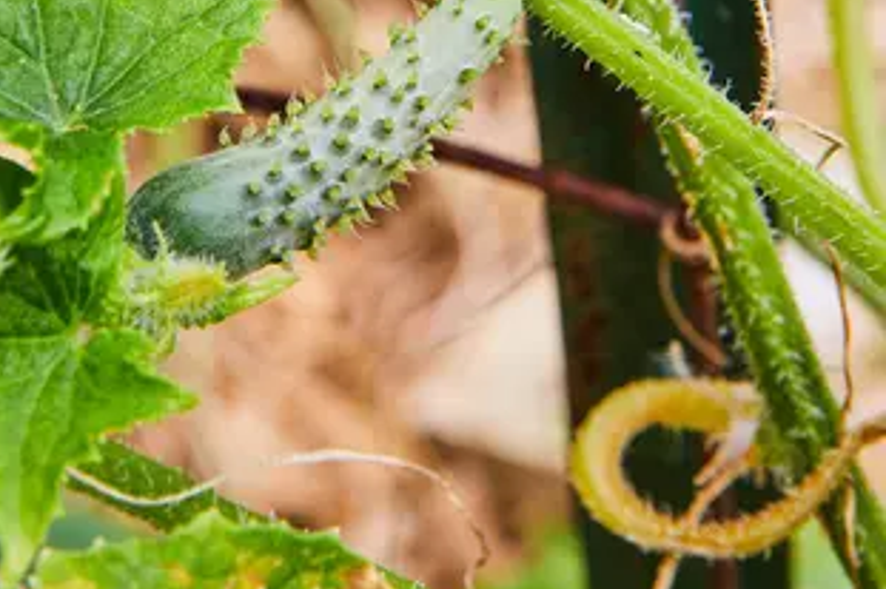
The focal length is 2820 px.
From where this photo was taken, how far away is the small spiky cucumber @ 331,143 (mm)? About 346 millimetres from the camera.
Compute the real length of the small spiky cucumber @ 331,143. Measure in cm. Around 5 centimetres long.
